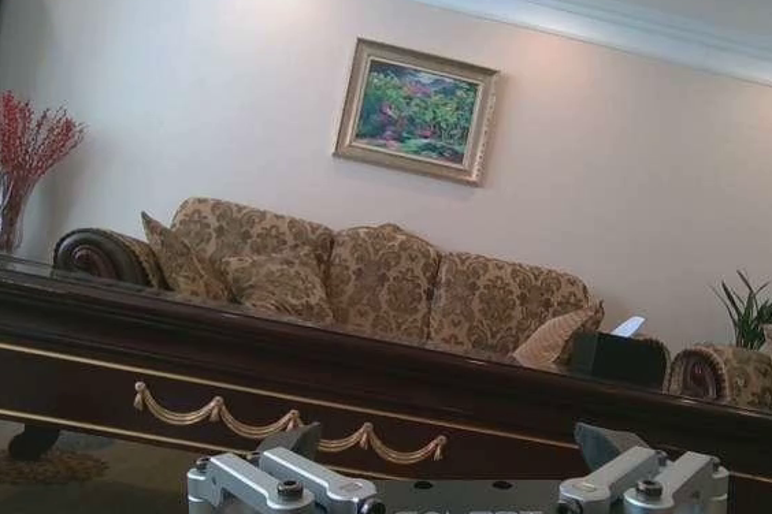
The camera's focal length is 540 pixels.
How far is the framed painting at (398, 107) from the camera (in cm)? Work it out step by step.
Real size ≈ 80.7 cm
Endpoints: (347, 96), (490, 127)
Size in the image = √((490 − 347)² + (127 − 96)²) = 146 px
Distance from the camera = focal length × real size / size in the image = 540 × 80.7 / 146 = 298.5 cm
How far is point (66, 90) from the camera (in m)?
2.815
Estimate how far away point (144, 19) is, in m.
2.856
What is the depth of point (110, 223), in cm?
278.8
